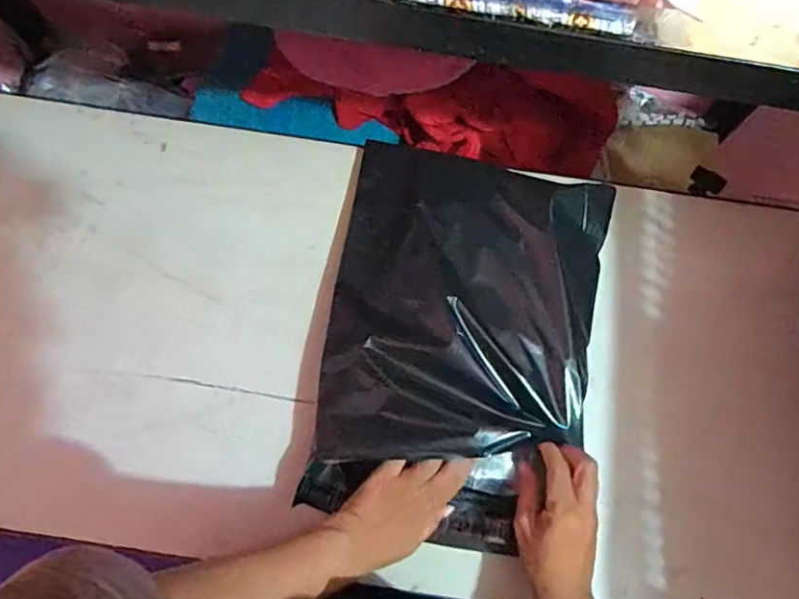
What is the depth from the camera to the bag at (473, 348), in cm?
55.5
